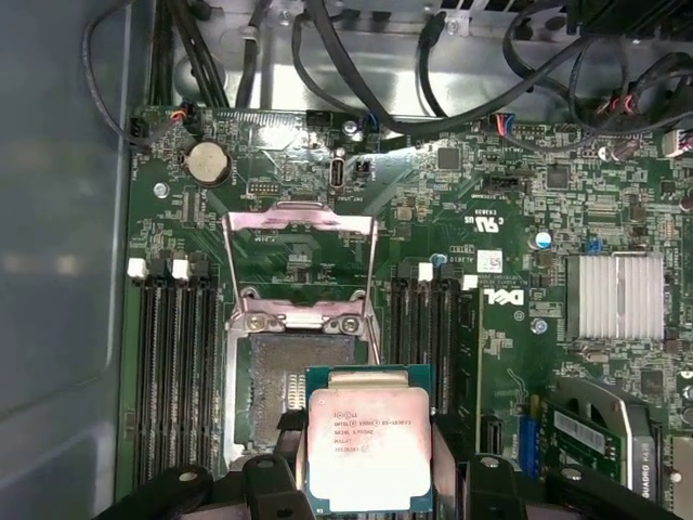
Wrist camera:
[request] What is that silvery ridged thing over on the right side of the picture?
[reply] It is a finned metal heatsink.
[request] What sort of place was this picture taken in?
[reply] It looks like the inside of an open metal computer case, with a green circuit board and dark cables.
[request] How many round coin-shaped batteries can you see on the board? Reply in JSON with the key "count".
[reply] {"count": 1}
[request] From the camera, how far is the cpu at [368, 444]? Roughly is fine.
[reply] 145mm
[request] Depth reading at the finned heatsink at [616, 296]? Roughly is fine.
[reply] 215mm
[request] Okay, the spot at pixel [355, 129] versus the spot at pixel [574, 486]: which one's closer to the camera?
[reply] The spot at pixel [574, 486]
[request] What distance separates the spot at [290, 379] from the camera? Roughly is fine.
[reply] 212mm
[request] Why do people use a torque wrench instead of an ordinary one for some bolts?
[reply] A torque wrench lets them tighten a bolt to a set amount, so it is neither too loose nor too tight.
